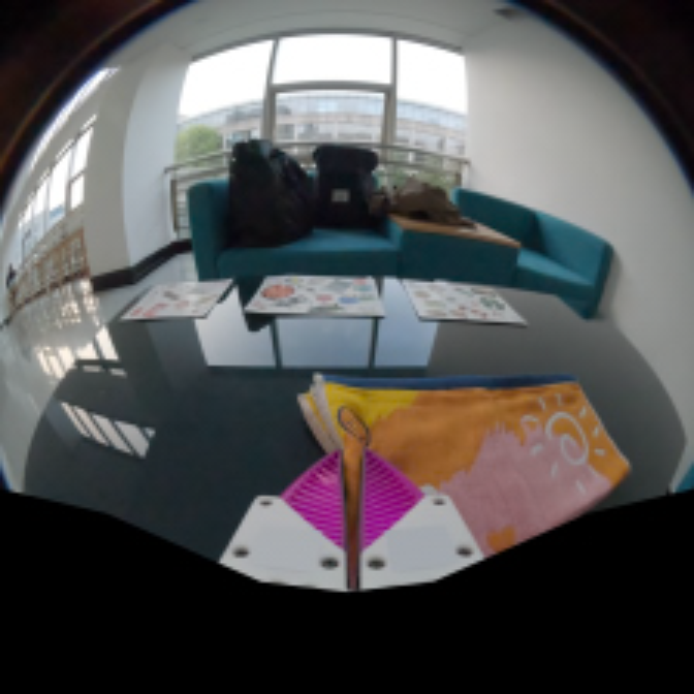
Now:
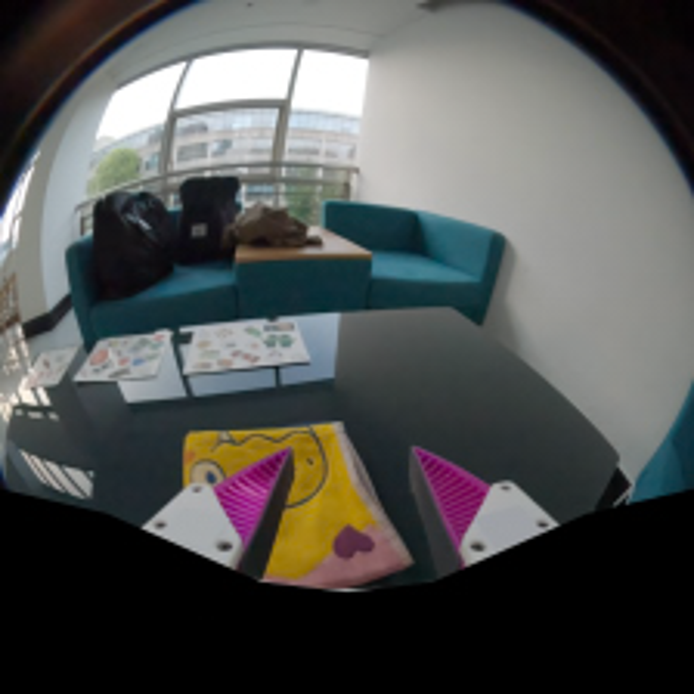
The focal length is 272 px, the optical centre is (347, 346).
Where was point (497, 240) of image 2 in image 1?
[607, 249]
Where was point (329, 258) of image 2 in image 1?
[485, 241]
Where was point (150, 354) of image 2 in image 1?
[360, 295]
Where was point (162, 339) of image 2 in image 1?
[367, 284]
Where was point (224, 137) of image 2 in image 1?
[331, 116]
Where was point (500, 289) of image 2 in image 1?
[607, 296]
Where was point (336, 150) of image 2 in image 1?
[444, 140]
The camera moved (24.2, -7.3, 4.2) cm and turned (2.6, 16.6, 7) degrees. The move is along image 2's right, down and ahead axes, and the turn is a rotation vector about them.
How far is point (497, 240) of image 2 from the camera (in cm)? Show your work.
Match in image 1: (607, 249)
Lens distortion: too large to triangulate
Depth by eye ≈ 101.7 cm
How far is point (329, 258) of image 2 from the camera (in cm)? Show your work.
Match in image 1: (485, 241)
Lens distortion: too large to triangulate
Depth by eye ≈ 84.9 cm
